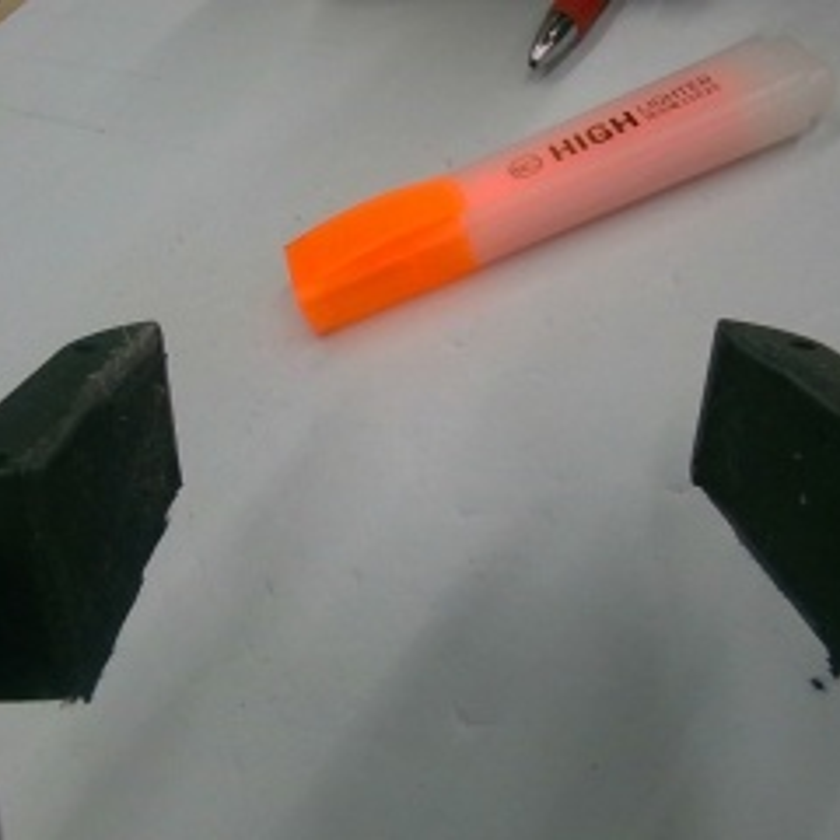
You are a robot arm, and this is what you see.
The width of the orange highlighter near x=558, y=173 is 2.1 centimeters.
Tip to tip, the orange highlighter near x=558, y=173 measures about 11.9 centimeters.
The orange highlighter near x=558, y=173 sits 16.1 centimeters from the camera.
